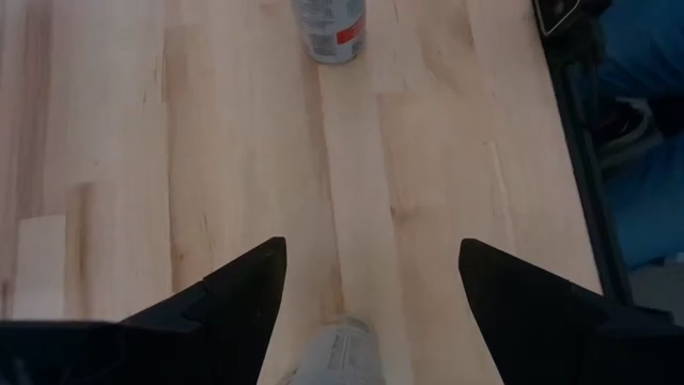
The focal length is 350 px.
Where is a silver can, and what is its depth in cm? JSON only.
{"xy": [331, 19], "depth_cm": 24.5}
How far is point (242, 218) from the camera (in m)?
0.287
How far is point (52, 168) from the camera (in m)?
0.304
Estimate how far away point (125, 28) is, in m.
0.324
